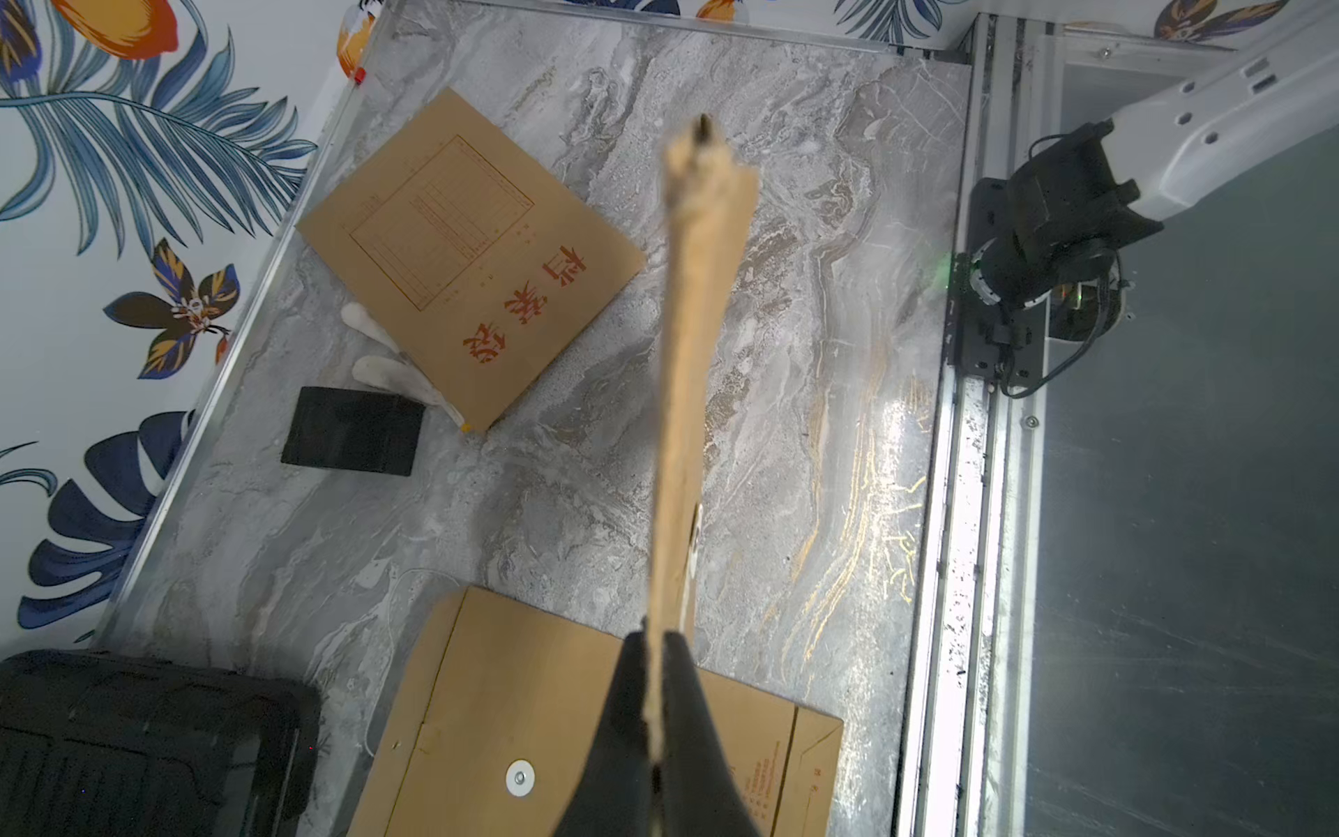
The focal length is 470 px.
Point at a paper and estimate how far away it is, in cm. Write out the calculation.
Location: (481, 263)
Endpoints: (387, 331), (552, 176)
Size in the image = sqrt((552 - 387)^2 + (331 - 176)^2) = 226 px
Real size: about 23.5 cm
Depth = focal length * real size / size in the image = 470 * 23.5 / 226 = 48.9 cm
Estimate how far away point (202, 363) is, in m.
0.494
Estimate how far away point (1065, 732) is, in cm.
36.9
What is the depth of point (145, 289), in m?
0.432
